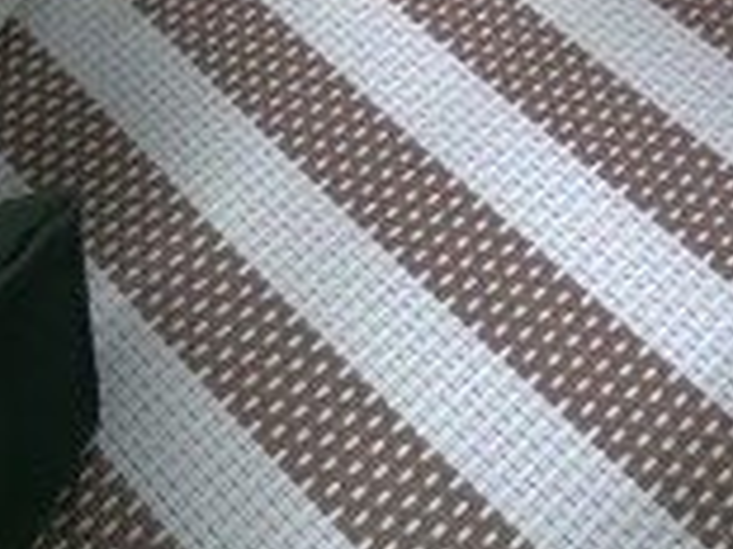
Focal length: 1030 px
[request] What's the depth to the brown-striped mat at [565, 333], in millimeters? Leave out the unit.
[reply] 102
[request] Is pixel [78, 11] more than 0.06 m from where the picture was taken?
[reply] yes
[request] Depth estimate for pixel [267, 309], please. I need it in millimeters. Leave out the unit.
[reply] 105
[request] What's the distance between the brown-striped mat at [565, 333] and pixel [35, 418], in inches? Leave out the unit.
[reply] 2.0
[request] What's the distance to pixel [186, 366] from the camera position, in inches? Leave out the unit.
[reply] 4.1
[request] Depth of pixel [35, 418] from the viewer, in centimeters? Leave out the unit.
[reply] 7.8
